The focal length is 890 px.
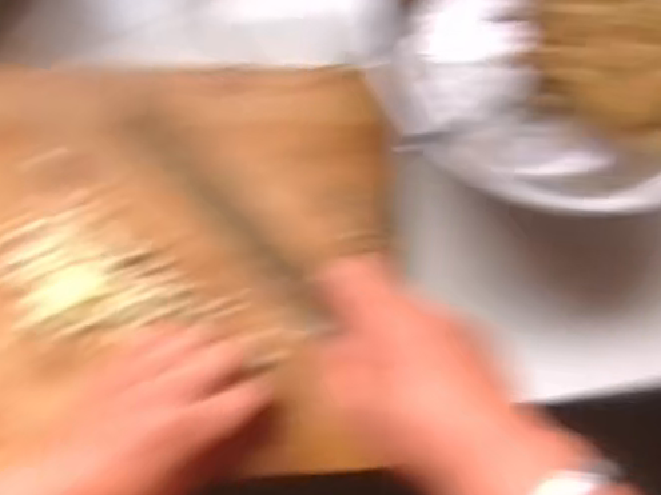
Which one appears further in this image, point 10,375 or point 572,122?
point 572,122

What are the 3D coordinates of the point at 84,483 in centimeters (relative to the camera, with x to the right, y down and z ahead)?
(-11.9, 11.5, 43.5)

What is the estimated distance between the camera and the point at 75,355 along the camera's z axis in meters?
0.520

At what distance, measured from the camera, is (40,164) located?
0.535 meters

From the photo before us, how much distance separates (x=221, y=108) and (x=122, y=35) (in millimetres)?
134

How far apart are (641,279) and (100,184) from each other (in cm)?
35.4

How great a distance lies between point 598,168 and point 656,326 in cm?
11.3

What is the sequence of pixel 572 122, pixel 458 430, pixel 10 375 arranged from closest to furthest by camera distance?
pixel 458 430 → pixel 10 375 → pixel 572 122

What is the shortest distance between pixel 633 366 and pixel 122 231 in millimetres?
343

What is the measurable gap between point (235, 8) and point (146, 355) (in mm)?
289

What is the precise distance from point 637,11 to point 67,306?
39.3cm

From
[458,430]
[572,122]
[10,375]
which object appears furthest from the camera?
[572,122]

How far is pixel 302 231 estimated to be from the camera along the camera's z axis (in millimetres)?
540

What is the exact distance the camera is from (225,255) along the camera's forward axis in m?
0.535

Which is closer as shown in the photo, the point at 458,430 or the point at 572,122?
the point at 458,430

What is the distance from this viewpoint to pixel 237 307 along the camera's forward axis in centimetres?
53.0

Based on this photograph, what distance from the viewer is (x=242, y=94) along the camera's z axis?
0.564 metres

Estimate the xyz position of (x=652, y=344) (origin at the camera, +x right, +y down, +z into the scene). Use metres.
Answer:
(0.217, 0.066, 0.594)

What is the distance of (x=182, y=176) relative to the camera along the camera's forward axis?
1.781 ft

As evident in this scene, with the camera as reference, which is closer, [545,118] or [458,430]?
[458,430]

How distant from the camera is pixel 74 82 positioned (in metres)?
0.550

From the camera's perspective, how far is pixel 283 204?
544mm

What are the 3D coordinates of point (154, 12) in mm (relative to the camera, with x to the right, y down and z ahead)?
(-125, -167, 645)
